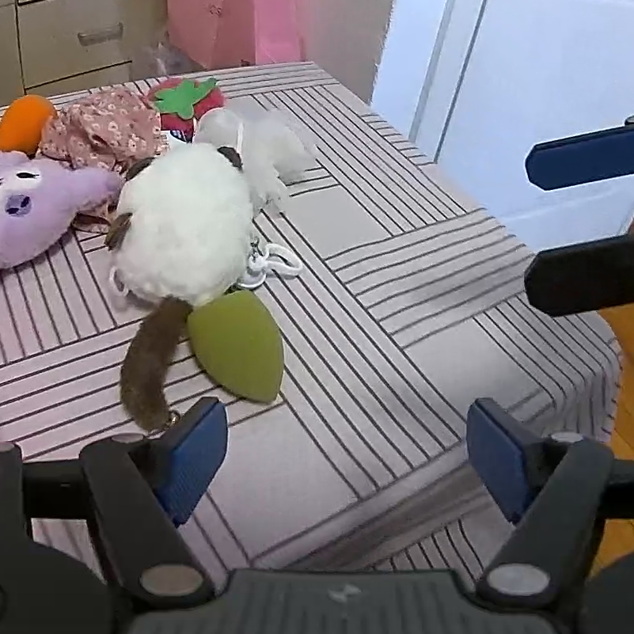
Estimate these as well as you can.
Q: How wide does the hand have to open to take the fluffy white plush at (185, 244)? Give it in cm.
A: Maybe 5.8 cm.
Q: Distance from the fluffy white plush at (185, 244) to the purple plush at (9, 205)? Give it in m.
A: I get 0.110 m.
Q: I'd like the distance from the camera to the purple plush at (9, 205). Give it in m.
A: Maybe 0.280 m.
